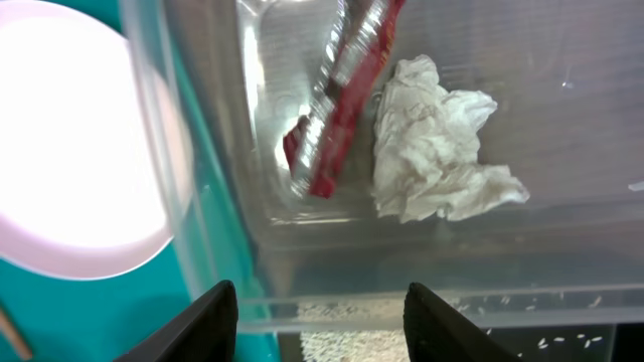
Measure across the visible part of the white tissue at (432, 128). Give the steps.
Real size ≈ 9.4 cm
Endpoints: (413, 60), (458, 219)
Apparent size = √((458 − 413)² + (219 − 60)²) = 165 px
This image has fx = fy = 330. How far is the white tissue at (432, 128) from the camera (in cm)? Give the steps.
Depth = focal length × real size / apparent size = 330 × 9.4 / 165 = 18.8 cm
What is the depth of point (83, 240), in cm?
24.3
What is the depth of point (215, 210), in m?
0.235
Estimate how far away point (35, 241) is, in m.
0.241
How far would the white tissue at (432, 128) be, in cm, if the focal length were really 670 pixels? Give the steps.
Depth = focal length × real size / apparent size = 670 × 9.4 / 165 = 38.2 cm
